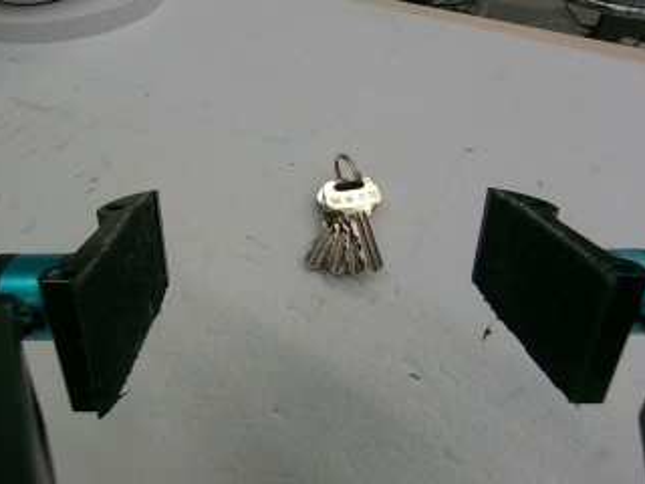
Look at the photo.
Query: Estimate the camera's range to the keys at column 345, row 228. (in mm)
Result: Roughly 181 millimetres.
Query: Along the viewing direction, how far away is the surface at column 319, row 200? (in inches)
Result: About 7.6 inches.
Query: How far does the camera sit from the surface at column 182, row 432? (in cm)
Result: I'd estimate 12.7 centimetres.
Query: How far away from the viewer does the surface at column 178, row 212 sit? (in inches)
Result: It's 7.4 inches away.
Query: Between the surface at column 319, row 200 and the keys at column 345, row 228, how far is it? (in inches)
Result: They're about 0.8 inches apart.
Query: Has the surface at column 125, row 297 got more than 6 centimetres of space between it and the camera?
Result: yes
